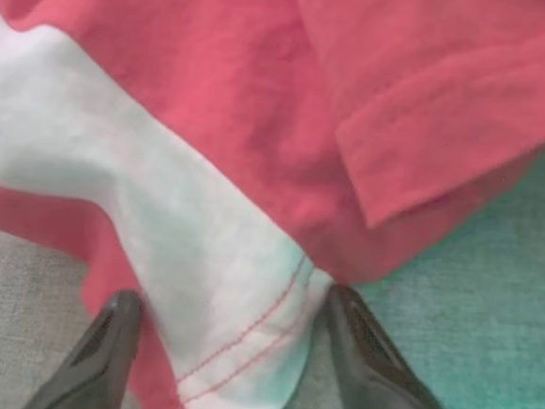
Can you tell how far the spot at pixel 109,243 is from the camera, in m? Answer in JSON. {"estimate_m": 0.105}
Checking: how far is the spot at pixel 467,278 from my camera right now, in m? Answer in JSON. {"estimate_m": 0.095}
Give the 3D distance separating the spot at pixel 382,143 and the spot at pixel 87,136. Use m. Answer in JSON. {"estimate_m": 0.057}
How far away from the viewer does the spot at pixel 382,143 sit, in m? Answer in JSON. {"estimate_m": 0.077}
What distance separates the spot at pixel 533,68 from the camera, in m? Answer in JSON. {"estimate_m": 0.081}
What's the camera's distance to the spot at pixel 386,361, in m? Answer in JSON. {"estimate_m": 0.083}
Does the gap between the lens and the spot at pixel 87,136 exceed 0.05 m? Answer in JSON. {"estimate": true}
